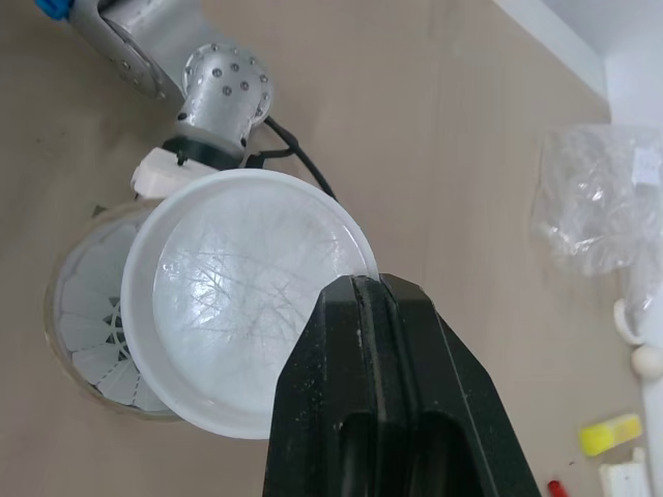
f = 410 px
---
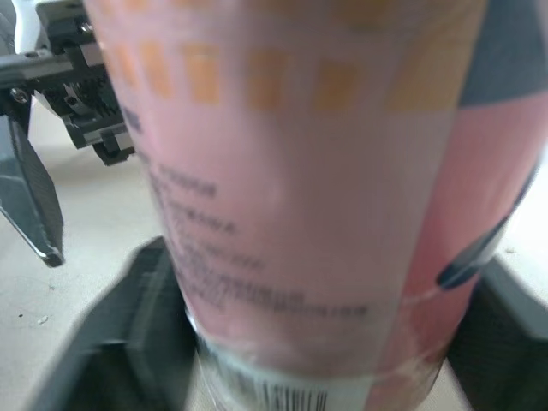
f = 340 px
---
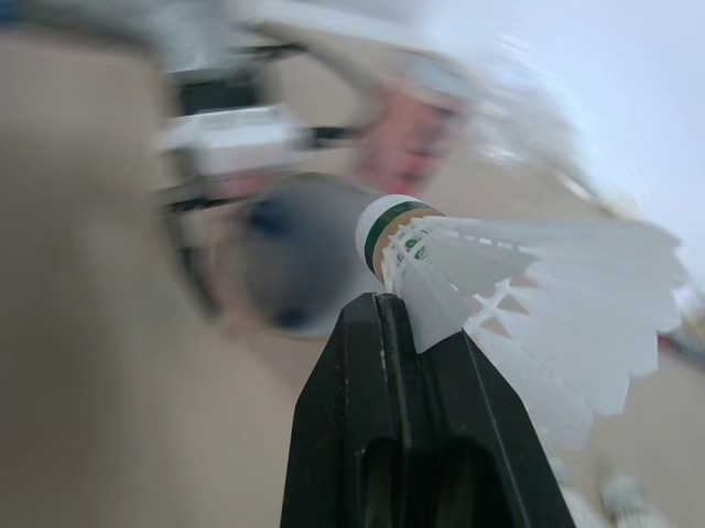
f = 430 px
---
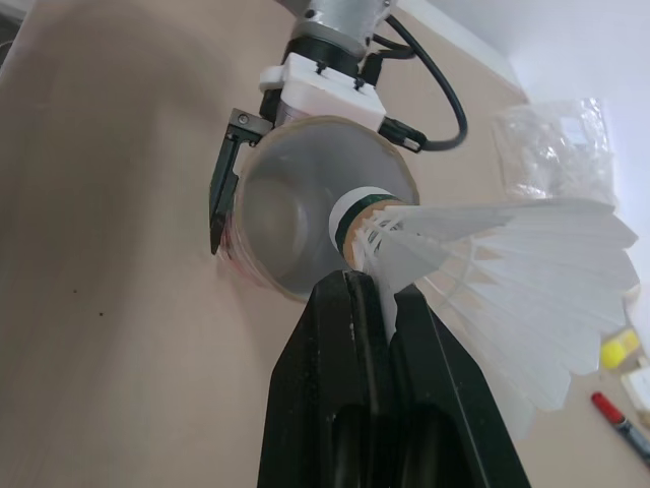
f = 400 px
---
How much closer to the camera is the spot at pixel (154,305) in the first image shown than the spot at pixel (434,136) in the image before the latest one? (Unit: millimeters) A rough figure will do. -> 225 millimeters
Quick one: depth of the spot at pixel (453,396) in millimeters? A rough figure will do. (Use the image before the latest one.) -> approx. 61 millimeters
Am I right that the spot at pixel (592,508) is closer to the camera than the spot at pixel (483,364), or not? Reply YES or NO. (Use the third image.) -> NO
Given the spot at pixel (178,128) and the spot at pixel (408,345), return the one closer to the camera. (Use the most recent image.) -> the spot at pixel (408,345)
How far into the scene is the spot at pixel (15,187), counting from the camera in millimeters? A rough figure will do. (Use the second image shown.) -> approx. 85 millimeters
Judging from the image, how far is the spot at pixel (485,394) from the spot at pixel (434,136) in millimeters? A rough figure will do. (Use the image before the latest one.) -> approx. 294 millimeters
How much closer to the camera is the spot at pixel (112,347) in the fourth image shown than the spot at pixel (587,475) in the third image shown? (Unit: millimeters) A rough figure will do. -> 104 millimeters
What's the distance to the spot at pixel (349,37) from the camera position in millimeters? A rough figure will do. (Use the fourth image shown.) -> approx. 221 millimeters
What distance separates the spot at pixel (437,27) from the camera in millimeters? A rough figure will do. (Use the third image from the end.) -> approx. 36 millimeters
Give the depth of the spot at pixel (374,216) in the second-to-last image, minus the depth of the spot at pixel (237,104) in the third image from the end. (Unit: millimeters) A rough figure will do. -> 77 millimeters
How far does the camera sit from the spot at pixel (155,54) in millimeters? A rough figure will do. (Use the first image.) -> approx. 223 millimeters
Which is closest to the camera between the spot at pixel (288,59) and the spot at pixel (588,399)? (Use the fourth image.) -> the spot at pixel (288,59)
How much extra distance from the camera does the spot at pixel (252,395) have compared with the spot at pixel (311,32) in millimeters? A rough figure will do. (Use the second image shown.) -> approx. 24 millimeters
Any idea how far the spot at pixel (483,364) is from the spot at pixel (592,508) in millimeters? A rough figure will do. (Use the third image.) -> approx. 306 millimeters
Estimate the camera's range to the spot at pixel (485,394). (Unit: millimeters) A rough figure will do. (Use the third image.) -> approx. 62 millimeters
